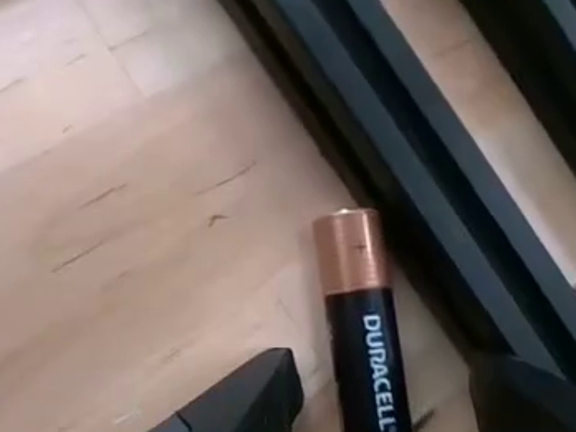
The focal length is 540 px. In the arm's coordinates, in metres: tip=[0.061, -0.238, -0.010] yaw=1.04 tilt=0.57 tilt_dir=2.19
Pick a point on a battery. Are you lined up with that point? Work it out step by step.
Battery: pixel (363, 358)
Going straight down, the gripper lands at: (391, 365)
Error right in the image ~ -0.008 m
Error up in the image ~ 0.001 m
Image right, in the arm's axes = (cos(yaw), sin(yaw)) = (cos(1.04), sin(1.04)) = (0.506, 0.862)
Image up, in the arm's axes = (-sin(yaw), cos(yaw)) = (-0.862, 0.506)
Move = error right * image right + error up * image up = -0.008 * (0.506, 0.862) + 0.001 * (-0.862, 0.506) = (-0.005, -0.006) m
Goal = tip + move = (0.061, -0.238) + (-0.005, -0.006) = (0.056, -0.244) m
Distance to move = sqrt((-0.005)**2 + (-0.006)**2) = 0.008 m
Lined up (within 0.02 m)? 0.008 < 0.02, so yes
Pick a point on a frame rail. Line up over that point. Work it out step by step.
Frame rail: pixel (462, 225)
Going straight down, the gripper lands at: (391, 365)
Error right in the image ~ 0.012 m
Error up in the image ~ 0.027 m
Image right, in the arm's axes = (cos(yaw), sin(yaw)) = (cos(1.04), sin(1.04)) = (0.506, 0.862)
Image up, in the arm's axes = (-sin(yaw), cos(yaw)) = (-0.862, 0.506)
Move = error right * image right + error up * image up = 0.012 * (0.506, 0.862) + 0.027 * (-0.862, 0.506) = (-0.017, 0.024) m
Goal = tip + move = (0.061, -0.238) + (-0.017, 0.024) = (0.044, -0.214) m
Distance to move = sqrt((-0.017)**2 + 0.024**2) = 0.029 m
Already lined up (within 0.02 m)? 0.029 >= 0.02, so no
